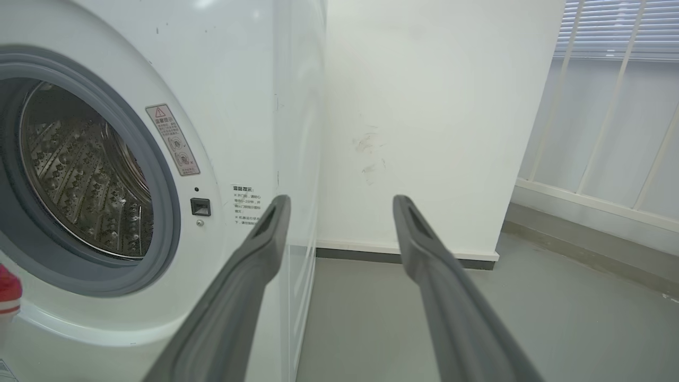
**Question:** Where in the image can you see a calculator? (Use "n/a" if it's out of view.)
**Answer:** n/a

**Question:** Is the surface at x=559, y=240 nearer to the point the photo was taken from than the surface at x=339, y=338?
**Answer:** no

**Question:** What is the distance between the camera and the white wall at x=435, y=122? (Use "n/a" if it's out of view.)
**Answer:** 84.2 cm

